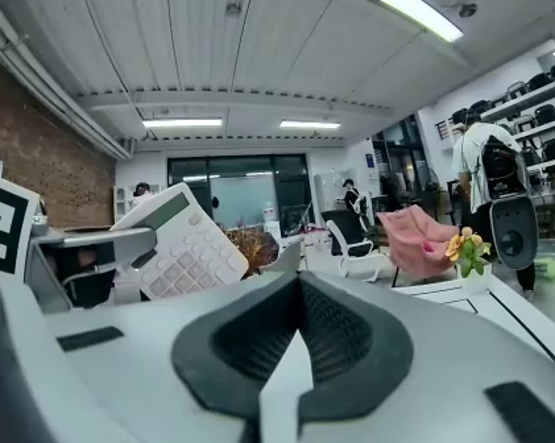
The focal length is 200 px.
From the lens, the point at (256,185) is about 4.52 metres away.
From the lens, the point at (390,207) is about 4.75 metres away.
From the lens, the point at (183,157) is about 4.09 metres away.
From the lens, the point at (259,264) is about 0.62 metres away.
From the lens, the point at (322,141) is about 4.47 metres away.
